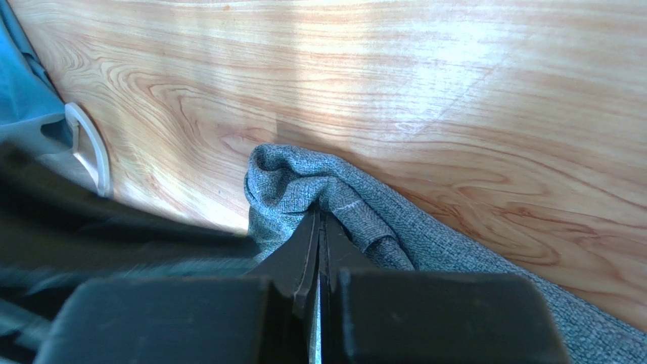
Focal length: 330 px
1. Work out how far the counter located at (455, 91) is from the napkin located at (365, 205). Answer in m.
0.053 m
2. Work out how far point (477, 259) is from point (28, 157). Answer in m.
0.181 m
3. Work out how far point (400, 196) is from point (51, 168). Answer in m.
0.150 m
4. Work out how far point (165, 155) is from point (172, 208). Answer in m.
0.070 m
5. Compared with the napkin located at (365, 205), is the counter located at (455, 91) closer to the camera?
Yes
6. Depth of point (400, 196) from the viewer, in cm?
12.6 cm
